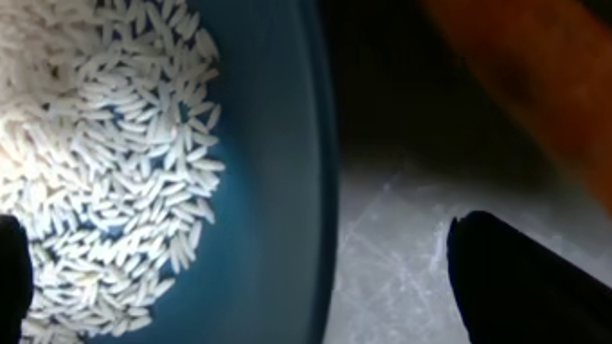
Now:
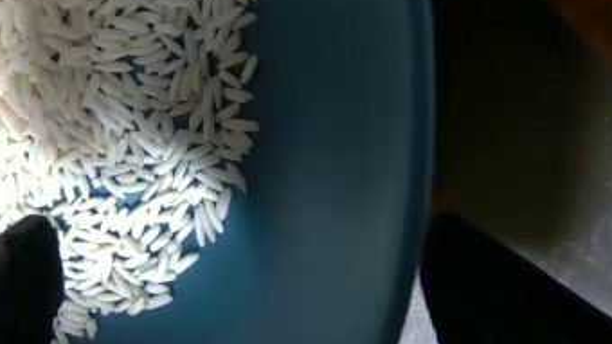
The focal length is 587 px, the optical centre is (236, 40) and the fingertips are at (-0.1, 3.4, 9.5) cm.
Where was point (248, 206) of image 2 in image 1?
[215, 234]
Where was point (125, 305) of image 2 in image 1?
[109, 327]
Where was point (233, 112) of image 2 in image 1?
[201, 154]
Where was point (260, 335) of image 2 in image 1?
out of view
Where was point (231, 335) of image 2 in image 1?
out of view
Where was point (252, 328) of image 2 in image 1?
out of view
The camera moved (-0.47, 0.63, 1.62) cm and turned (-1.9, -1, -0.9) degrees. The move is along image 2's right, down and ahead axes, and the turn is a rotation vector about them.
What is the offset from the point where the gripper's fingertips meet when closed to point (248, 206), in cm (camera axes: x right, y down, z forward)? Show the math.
Same point in image 1: (215, 234)
Lens distortion: small
Corrected for the turn = (215, 234) rotated by (1.9, 1, 0.9) degrees = (223, 212)
Disparity in x = 223 - 248 = -25 px
Pixels from centre = 223 - 236 = -13 px
Depth = (focal length * move right - pixels from centre * move ahead) / disparity = (587 * (-0.47) - (-13) * 1.62) / (-25) = (-275.89 - (-21.06)) / (-25) = -254.83 / (-25) = 10.2 cm
Right of the camera = (x - centre x) * depth / focal length = (248 - 236) * 10.2 / 587 = 0.2 cm
Down from the camera = (y - centre y) * depth / focal length = (206 - 40) * 10.2 / 587 = 2.9 cm
From the fingertips = (right, down, depth) - fingertips = (0.2, 2.9, 10.2) - (-0.1, 3.4, 9.5) = (0.3, -0.5, 0.7) cm
Between the fingers? maybe
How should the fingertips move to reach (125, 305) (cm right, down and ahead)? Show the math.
Same point in image 1: (109, 327)
Lens distortion: small
Corrected for the turn = (109, 327) rotated by (1.9, 1, 0.9) degrees = (117, 300)
Disparity in x = 117 - 125 = -8 px, too small to triangulate
Estimated depth ~ 11.9 cm
Right of the camera = (x - centre x) * depth / focal length = (125 - 236) * 11.9 / 587 = -2.3 cm
Down from the camera = (y - centre y) * depth / focal length = (305 - 40) * 11.9 / 587 = 5.4 cm
From the fingertips = (right, down, depth) - fingertips = (-2.3, 5.4, 11.9) - (-0.1, 3.4, 9.5) = (-2.2, 2.0, 2.4) cm
Between the fingers? no
